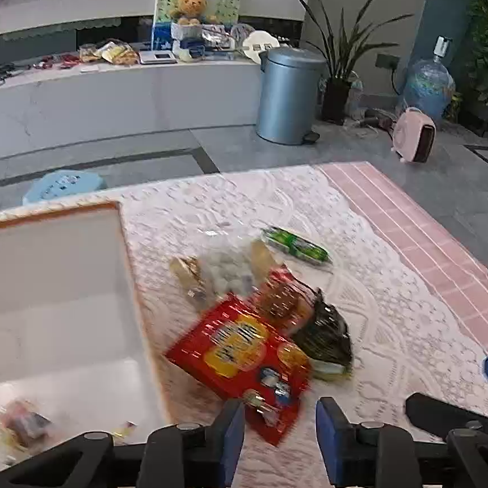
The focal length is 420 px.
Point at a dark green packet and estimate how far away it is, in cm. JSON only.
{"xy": [327, 340], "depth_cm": 41.5}
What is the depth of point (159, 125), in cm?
162.2
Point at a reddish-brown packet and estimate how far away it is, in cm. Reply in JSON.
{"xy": [282, 298], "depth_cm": 43.4}
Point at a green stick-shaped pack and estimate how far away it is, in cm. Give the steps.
Pixel: (296, 245)
Edges: (261, 231), (330, 260)
Apparent size = √((330 - 261)² + (260 - 231)²) = 75 px
Physical size ≈ 9.2 cm
Depth = focal length × physical size / apparent size = 420 × 9.2 / 75 = 51.5 cm
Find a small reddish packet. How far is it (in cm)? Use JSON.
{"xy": [24, 423], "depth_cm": 26.8}
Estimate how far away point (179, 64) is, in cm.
146.4
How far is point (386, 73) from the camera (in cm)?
219.3
